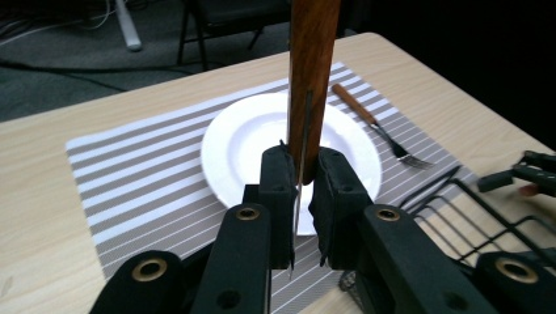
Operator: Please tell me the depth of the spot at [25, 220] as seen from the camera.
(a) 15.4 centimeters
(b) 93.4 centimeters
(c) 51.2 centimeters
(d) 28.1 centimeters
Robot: (d) 28.1 centimeters
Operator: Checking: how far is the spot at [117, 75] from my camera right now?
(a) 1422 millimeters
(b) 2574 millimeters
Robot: (a) 1422 millimeters
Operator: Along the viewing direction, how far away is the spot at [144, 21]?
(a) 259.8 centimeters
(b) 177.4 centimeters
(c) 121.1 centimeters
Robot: (b) 177.4 centimeters
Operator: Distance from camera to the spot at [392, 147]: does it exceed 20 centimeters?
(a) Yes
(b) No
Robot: (a) Yes
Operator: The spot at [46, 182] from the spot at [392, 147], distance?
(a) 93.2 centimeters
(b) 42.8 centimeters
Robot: (b) 42.8 centimeters
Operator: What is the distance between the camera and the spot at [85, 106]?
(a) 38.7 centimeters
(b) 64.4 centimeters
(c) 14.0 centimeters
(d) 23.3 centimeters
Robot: (a) 38.7 centimeters
